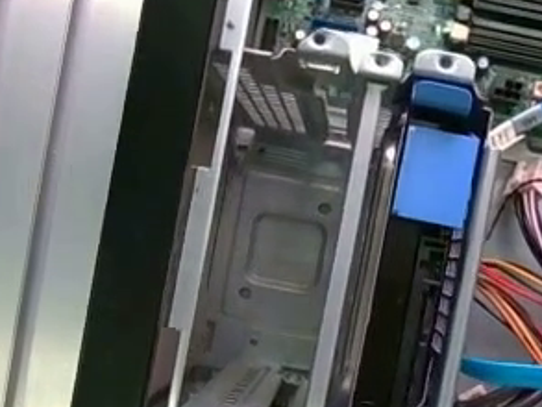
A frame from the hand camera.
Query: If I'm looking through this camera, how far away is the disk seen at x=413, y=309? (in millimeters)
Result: 207mm
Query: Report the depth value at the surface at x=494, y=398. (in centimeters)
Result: 28.1cm
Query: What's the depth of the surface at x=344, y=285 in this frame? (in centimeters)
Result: 20.9cm
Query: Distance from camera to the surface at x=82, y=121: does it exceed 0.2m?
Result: Yes
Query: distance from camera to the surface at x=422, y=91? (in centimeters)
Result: 20.2cm
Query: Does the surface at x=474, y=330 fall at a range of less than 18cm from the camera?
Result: No
